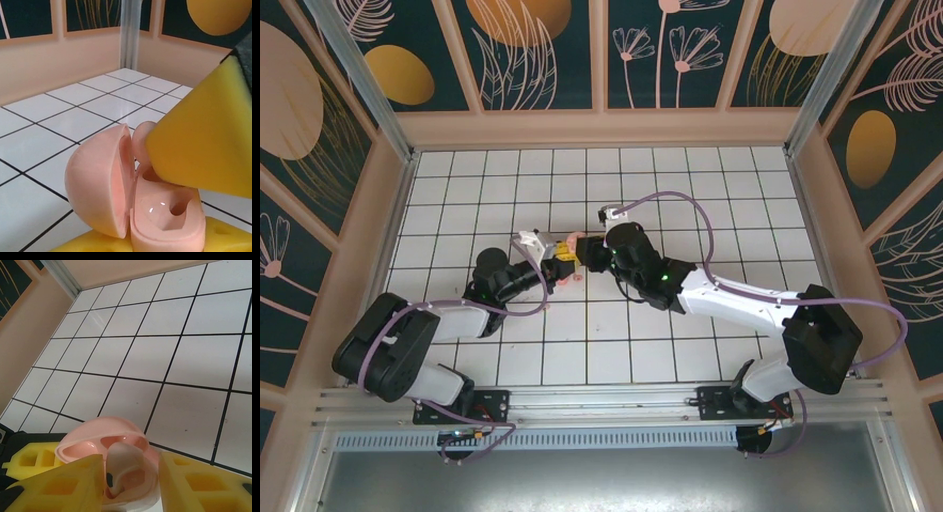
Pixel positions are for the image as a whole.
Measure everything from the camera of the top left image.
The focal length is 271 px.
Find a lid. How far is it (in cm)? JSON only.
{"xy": [97, 182], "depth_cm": 6.4}
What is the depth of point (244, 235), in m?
0.075
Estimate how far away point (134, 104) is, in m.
0.593
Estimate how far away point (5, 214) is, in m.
0.298
